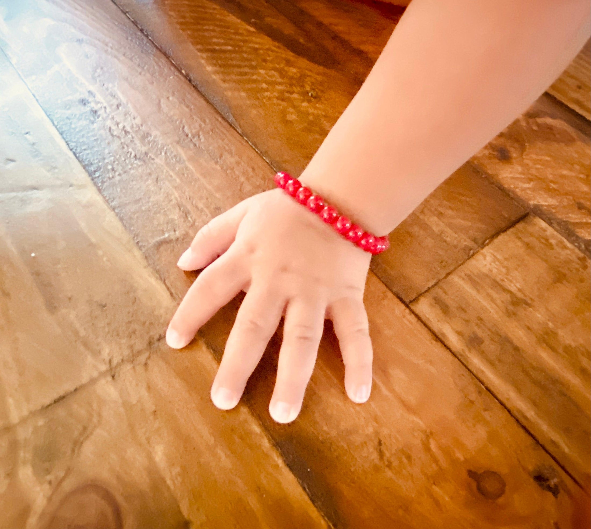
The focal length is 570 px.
Prompt: How far into the scene is the red beaded bracelet at column 331, row 215, counting from the camera in centimeters?
Response: 20

Prompt: How long would a straight line from the red beaded bracelet at column 331, row 215 to the surface at column 137, row 183 be in centimeters?
Response: 8

Prompt: Work out how far the surface at column 176, row 180 is from the surface at column 234, row 453. I need it in centimeters.
Response: 11

Prompt: 30 centimeters — is the surface at column 173, row 428 closer than that to the camera? Write 1 for yes and 0 for no.
Response: 1

Prompt: Tell me the distance from the viewpoint to the surface at column 234, row 453. I need it in centimeters.
Response: 18

Prompt: Give me the depth of the surface at column 176, row 180. I need it in centimeters.
Response: 23

Prompt: So is the surface at column 137, row 183 further from the camera than 38 centimeters, would you say? Write 1 for yes and 0 for no.
Response: 0

